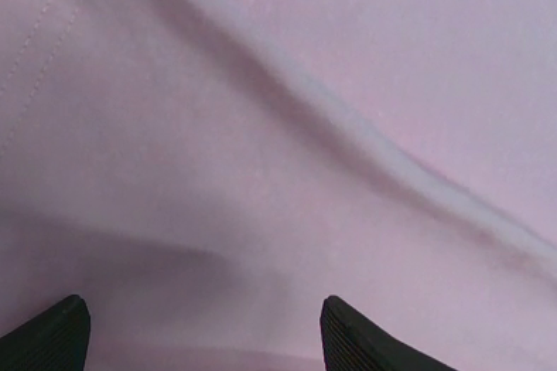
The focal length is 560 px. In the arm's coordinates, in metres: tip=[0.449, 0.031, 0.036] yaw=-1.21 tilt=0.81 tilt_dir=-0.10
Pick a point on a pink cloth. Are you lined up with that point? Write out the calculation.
Pink cloth: pixel (212, 112)
Going straight down, the gripper lands at: (177, 293)
Gap right in the picture ~ 0.011 m
Gap up in the picture ~ 0.052 m
Picture right, in the arm's axes = (cos(yaw), sin(yaw)) = (cos(-1.21), sin(-1.21)) = (0.353, -0.936)
Picture up, in the arm's axes = (-sin(yaw), cos(yaw)) = (0.936, 0.353)
Move = gap right * picture right + gap up * picture up = 0.011 * (0.353, -0.936) + 0.052 * (0.936, 0.353) = (0.053, 0.008) m
Goal = tip + move = (0.449, 0.031) + (0.053, 0.008) = (0.502, 0.039) m
Distance to move = sqrt(0.053**2 + 0.008**2) = 0.054 m
Lined up (within 0.02 m)? 0.054 >= 0.02, so no
